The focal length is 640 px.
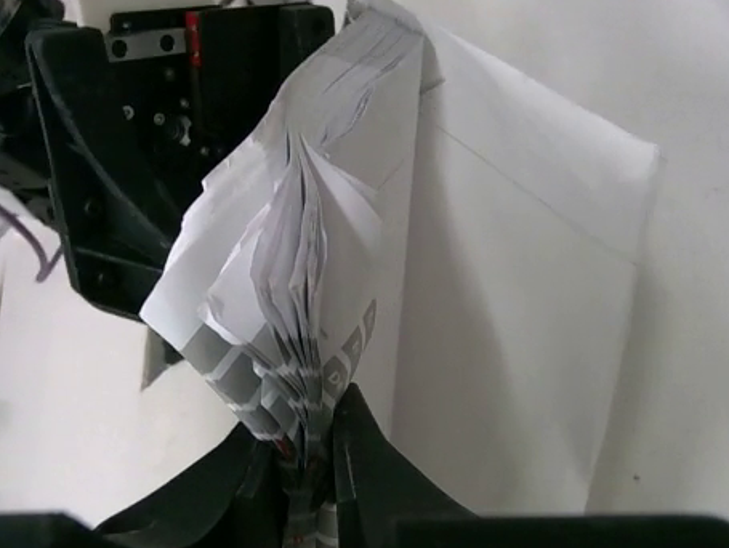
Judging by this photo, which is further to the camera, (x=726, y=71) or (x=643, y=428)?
(x=726, y=71)

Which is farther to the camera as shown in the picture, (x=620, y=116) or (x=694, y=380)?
(x=620, y=116)

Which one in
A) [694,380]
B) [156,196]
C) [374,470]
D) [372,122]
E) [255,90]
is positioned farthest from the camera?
[255,90]

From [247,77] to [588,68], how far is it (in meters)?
0.176

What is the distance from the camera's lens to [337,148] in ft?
0.578

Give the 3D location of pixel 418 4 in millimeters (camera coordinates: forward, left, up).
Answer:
(456, -38, 188)

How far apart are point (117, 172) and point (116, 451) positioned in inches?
13.58

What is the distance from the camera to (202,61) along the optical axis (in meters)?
0.257

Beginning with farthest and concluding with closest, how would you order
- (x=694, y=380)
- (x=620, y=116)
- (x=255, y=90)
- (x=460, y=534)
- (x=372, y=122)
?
(x=620, y=116), (x=255, y=90), (x=694, y=380), (x=372, y=122), (x=460, y=534)

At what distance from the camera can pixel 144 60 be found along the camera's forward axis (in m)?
0.240

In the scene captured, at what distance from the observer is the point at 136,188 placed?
0.714 feet

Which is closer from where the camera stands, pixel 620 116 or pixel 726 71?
pixel 726 71

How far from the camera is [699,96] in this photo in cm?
28.7

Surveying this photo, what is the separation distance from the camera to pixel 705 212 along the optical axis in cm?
26.4

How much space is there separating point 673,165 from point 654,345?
3.21 inches

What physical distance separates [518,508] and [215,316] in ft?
0.638

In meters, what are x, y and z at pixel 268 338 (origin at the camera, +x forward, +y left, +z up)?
(0.120, 0.018, -0.012)

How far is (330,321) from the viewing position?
0.437 ft

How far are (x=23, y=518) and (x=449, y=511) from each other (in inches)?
2.16

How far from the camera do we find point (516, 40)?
0.377m

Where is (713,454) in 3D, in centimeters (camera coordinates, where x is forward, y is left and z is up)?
(22.6, -12.4, -6.4)

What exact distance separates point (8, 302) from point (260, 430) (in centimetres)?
84.2

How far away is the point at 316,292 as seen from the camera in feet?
0.424
